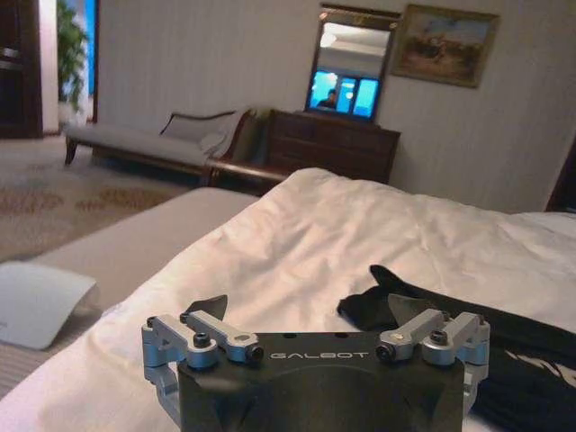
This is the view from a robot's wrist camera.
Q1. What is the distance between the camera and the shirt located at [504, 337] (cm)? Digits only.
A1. 49.7

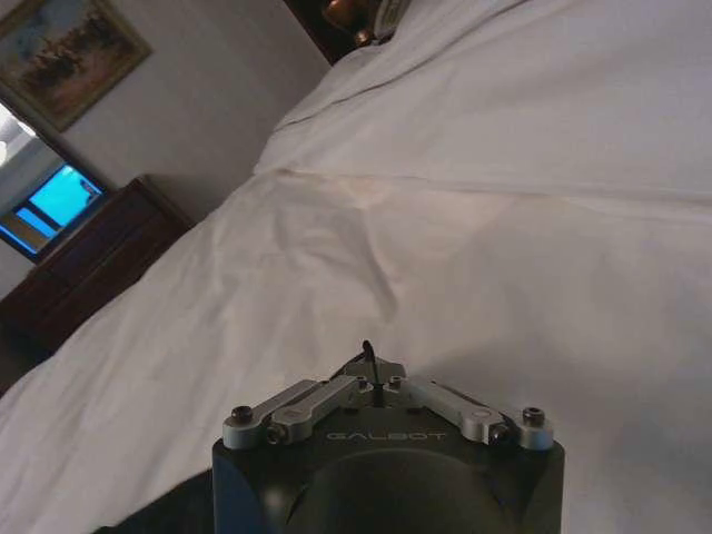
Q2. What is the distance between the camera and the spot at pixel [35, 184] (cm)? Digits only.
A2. 279.5

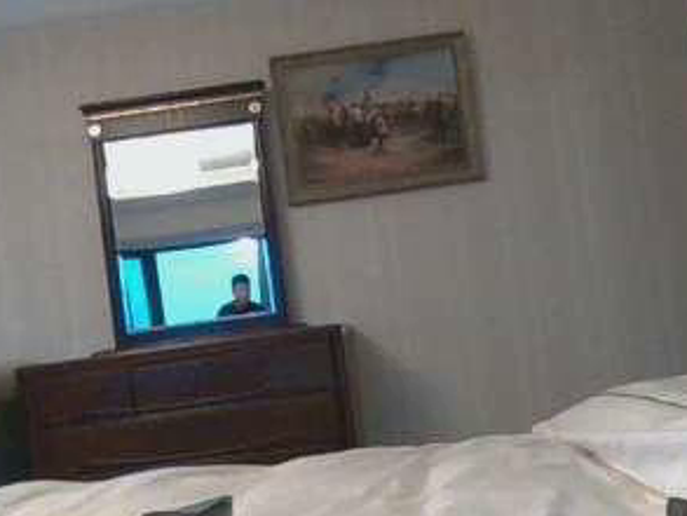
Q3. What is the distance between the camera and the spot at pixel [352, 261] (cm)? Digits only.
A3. 369.6

